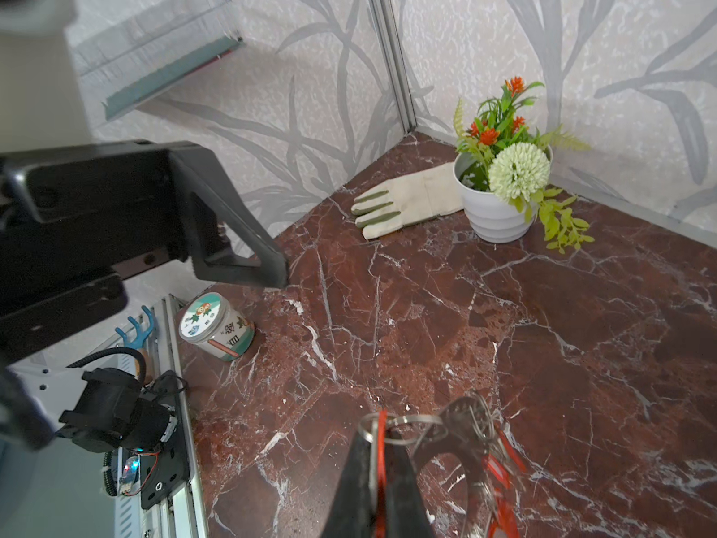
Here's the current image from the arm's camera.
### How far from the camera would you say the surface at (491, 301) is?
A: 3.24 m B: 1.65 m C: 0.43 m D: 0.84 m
C

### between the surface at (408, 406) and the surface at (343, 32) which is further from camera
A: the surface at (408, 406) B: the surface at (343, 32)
B

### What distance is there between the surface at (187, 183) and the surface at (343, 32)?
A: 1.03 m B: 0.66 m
B

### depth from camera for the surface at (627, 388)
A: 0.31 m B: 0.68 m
A

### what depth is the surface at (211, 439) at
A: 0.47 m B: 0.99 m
A

